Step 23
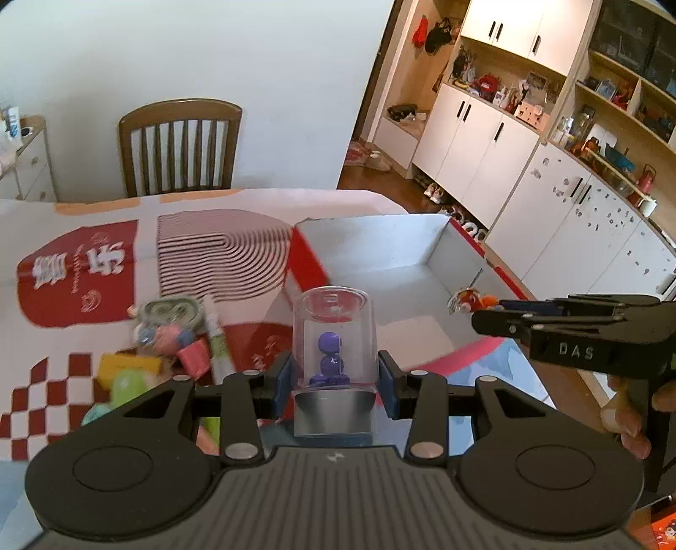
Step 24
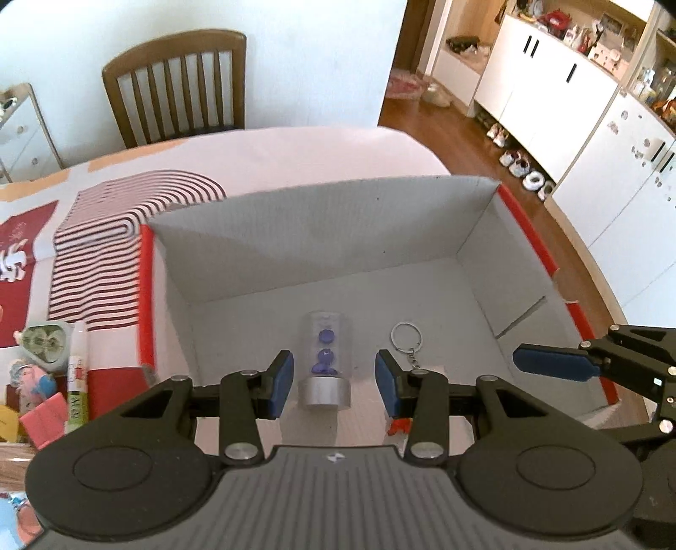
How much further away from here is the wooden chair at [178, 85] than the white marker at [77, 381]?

23.3 in

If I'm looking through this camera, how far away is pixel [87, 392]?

7.5 in

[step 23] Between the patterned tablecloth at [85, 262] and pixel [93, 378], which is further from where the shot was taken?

the patterned tablecloth at [85, 262]

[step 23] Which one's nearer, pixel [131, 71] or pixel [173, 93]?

pixel [131, 71]

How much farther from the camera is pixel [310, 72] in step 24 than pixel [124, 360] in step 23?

25.3 in

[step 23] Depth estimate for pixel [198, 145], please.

40.7 in

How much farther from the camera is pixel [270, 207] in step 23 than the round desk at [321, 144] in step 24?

6.5 in

